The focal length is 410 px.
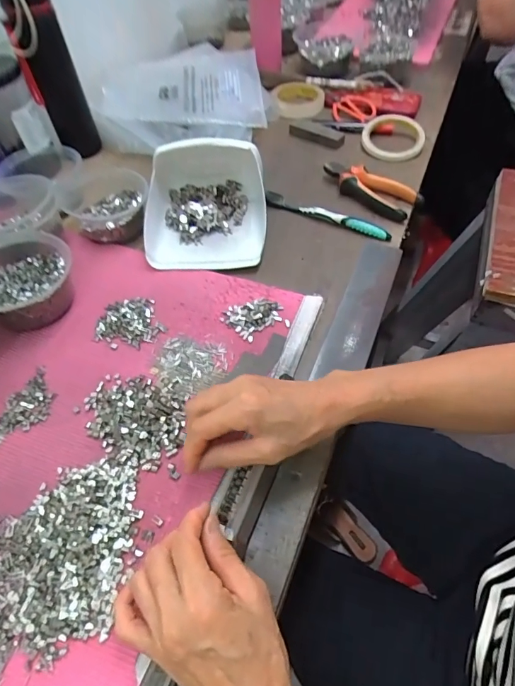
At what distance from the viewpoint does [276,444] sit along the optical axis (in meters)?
0.313

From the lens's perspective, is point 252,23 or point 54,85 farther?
point 252,23

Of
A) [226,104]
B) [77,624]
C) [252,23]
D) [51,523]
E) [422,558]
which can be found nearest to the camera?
[77,624]

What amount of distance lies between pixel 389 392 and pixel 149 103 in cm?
65.4

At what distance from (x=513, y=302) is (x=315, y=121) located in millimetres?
448

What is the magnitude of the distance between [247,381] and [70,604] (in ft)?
0.678

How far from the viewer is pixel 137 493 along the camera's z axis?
35.3 cm

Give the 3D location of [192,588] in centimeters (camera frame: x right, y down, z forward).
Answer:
(-3.9, 14.9, 25.1)

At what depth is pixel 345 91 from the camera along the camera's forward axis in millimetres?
772

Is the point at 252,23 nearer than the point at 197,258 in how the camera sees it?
No

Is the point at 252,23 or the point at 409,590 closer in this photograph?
the point at 409,590

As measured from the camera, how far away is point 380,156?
0.663 meters

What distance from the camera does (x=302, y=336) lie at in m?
0.442

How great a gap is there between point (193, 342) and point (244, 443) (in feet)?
0.511

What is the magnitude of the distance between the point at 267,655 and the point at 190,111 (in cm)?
74.4

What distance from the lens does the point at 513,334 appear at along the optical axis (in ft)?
1.872

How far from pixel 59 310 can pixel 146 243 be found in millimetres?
131

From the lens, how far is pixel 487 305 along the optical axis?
0.551m

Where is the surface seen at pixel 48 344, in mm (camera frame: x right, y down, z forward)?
(-226, 1, 448)

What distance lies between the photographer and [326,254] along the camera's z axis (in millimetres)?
539

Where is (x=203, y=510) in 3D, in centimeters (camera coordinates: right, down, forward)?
(-4.0, 12.3, 30.5)

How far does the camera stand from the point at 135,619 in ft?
0.900

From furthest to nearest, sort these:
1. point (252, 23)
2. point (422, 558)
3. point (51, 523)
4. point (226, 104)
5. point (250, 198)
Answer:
point (252, 23) → point (226, 104) → point (250, 198) → point (422, 558) → point (51, 523)
